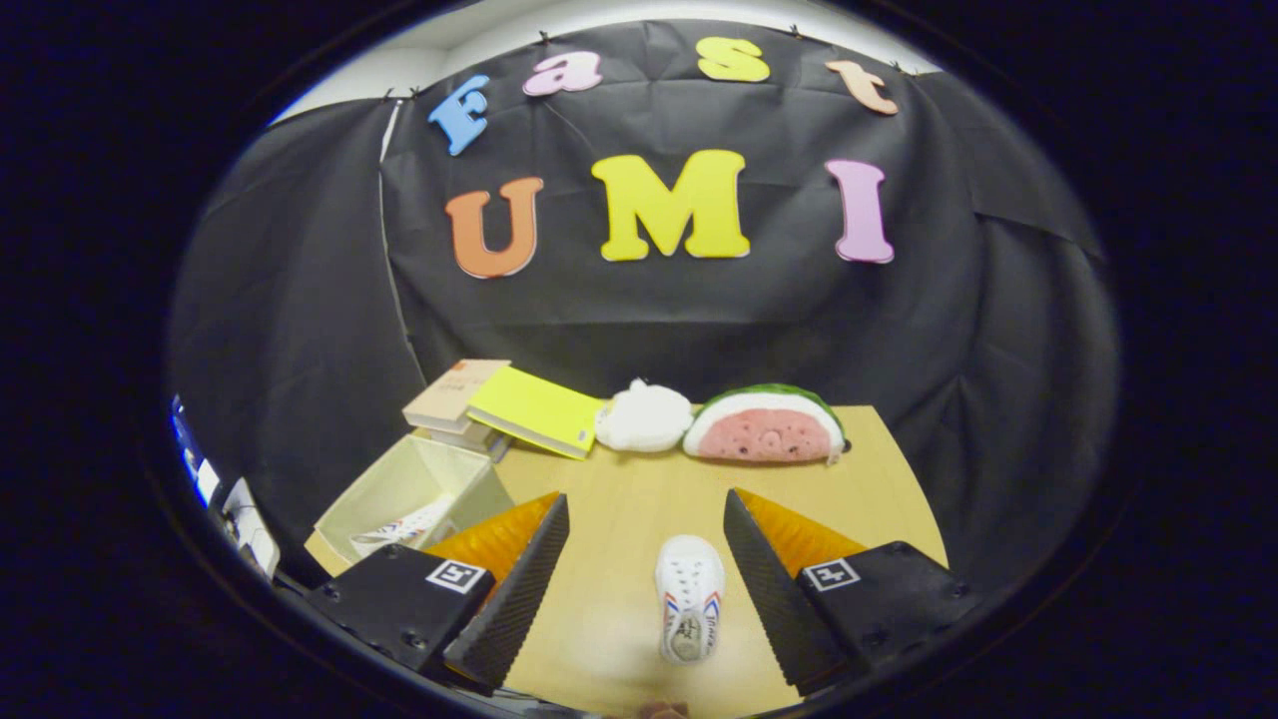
If depth keying removed only the more distant of the white shoe and the white plush toy, would the white plush toy disappear from the picture?
A) no
B) yes
B
Pulling a blind down over this picture from the top, which disappears first: the white shoe or the white plush toy?
A) the white shoe
B) the white plush toy
B
After applying np.flipud to the image, which would appear lower, the white shoe or the white plush toy?
A) the white shoe
B) the white plush toy
B
To slide the storage box @ (427, 470) away from the centre of the photo, which side of it should I push, left or right?
A) right
B) left
A
Where should a robot be, right or left of the storage box @ (427, 470), to push it away from the side edge of the picture it's nearest?
A) right
B) left
B
